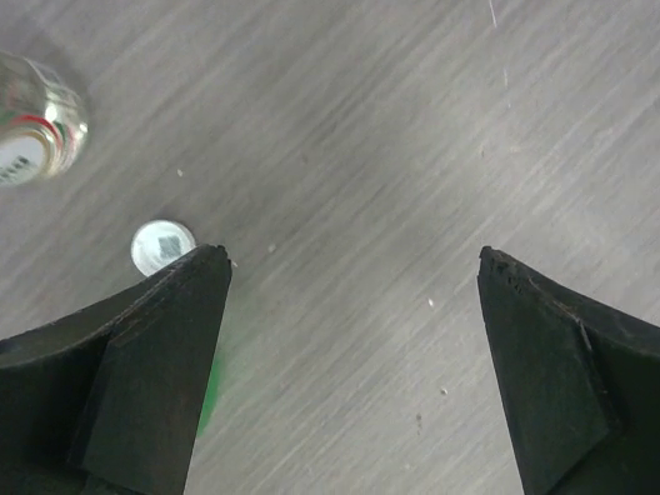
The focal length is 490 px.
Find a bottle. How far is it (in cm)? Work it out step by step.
Location: (25, 120)
Opposite edges: (25, 59), (25, 181)
Span in pixels = 181 - 59 = 122 px
Real span ~ 5.5 cm
Distance from the camera = focal length * real span / span in pixels = 490 * 5.5 / 122 = 22.1 cm
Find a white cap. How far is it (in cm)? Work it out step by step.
Location: (160, 241)
Opposite edges: (133, 259), (184, 227)
Span in pixels = sqrt((184 - 133)**2 + (259 - 227)**2) = 60 px
Real span ~ 3.1 cm
Distance from the camera = focal length * real span / span in pixels = 490 * 3.1 / 60 = 25.3 cm
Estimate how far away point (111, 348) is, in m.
0.08
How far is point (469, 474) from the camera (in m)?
0.27
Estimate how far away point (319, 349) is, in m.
0.27
